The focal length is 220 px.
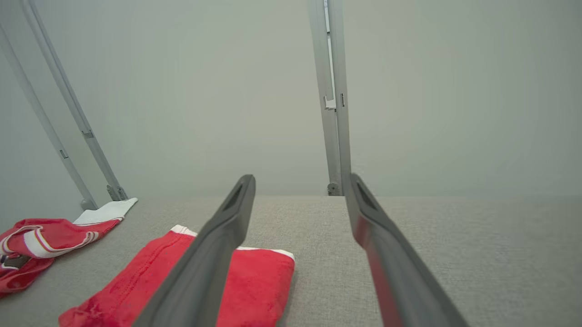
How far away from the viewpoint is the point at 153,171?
914 mm

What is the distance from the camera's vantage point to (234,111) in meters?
0.697

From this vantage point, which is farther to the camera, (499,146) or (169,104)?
(169,104)

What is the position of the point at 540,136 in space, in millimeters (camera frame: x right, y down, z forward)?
(583, -64, 502)

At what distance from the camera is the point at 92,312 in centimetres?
17.3

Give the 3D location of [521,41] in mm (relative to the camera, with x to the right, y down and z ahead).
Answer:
(483, -257, 446)

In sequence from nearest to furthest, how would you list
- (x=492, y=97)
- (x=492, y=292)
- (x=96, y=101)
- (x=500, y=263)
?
(x=492, y=292)
(x=500, y=263)
(x=492, y=97)
(x=96, y=101)

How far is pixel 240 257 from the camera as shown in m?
0.231

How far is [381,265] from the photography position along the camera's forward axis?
67 millimetres

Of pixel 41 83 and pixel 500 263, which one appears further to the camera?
pixel 41 83

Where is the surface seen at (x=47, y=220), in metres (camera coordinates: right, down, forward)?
(-0.480, 0.112, 0.420)

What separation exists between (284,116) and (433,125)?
392mm

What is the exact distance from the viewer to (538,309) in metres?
0.177

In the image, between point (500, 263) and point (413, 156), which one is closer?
point (500, 263)

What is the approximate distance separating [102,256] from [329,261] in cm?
34.9

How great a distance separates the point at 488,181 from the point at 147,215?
81.7 cm

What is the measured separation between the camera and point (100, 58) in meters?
0.760

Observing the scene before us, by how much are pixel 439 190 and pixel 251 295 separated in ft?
2.051

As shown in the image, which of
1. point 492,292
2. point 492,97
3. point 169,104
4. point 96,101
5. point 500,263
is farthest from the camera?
point 96,101

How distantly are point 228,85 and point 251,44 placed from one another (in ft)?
0.446

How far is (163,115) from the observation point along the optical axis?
0.783 meters

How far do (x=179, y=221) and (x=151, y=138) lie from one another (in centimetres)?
59.1

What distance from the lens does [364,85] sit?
57.4 centimetres
